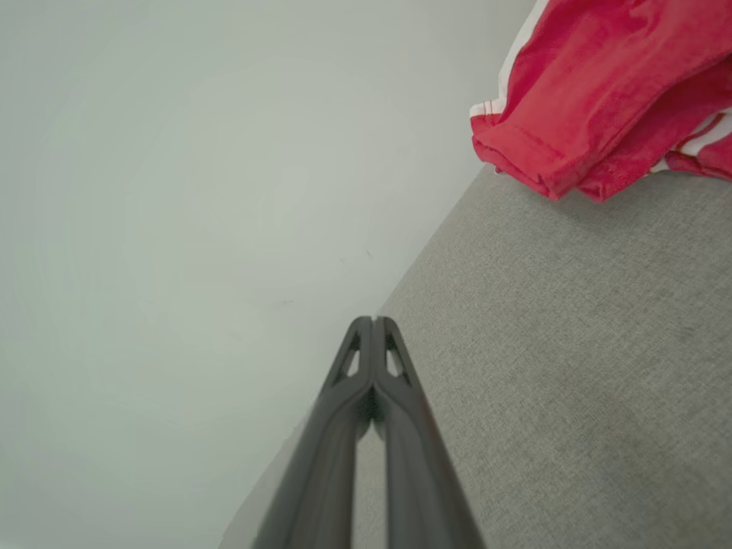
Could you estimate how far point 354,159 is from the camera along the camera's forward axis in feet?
1.941

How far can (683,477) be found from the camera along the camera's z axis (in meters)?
0.117

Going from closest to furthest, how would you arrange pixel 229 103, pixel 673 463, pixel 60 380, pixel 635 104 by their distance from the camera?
1. pixel 673 463
2. pixel 635 104
3. pixel 229 103
4. pixel 60 380

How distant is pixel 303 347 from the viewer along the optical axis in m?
0.716

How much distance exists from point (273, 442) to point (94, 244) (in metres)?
0.522

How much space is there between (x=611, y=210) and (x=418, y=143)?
16.51 inches

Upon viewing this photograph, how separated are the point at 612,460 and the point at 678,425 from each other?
28 millimetres

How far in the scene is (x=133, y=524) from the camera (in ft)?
2.987

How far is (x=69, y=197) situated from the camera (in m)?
0.606

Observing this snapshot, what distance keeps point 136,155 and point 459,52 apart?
50.2cm

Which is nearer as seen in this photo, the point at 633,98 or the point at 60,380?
the point at 633,98

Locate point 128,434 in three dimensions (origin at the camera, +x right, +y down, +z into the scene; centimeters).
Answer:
(-51.9, 34.7, 78.8)

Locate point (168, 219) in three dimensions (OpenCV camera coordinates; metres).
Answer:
(-0.324, -0.090, 0.622)

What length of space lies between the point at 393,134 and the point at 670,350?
0.507 metres

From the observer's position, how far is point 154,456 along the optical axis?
2.677 feet

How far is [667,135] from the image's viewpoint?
0.160 metres

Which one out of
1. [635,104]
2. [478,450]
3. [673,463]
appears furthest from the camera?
[478,450]

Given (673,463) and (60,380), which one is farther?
(60,380)

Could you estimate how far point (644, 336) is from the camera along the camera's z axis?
15.2 cm

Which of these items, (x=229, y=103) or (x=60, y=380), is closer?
(x=229, y=103)

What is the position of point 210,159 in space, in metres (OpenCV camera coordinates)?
(-0.239, -0.175, 0.590)

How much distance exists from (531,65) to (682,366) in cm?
20.1

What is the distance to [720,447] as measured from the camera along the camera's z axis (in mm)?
113
